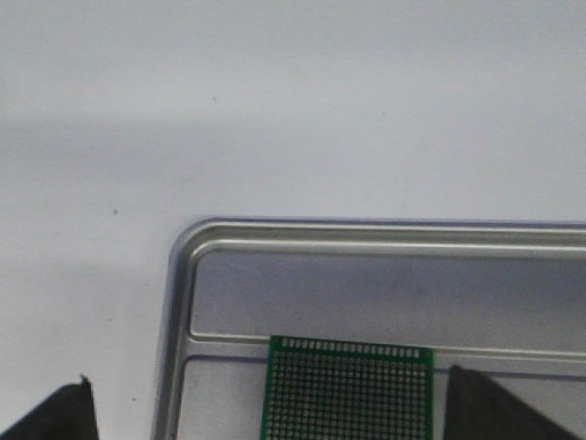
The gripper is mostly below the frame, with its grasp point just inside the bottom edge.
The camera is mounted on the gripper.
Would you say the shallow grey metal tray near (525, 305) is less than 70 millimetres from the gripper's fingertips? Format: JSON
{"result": false}
